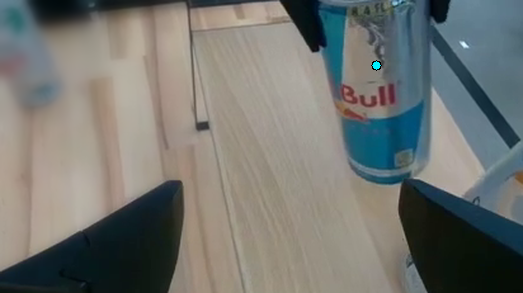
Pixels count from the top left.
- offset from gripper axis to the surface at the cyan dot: 4 cm to the right, then 1 cm up
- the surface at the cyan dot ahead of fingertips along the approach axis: 9 cm
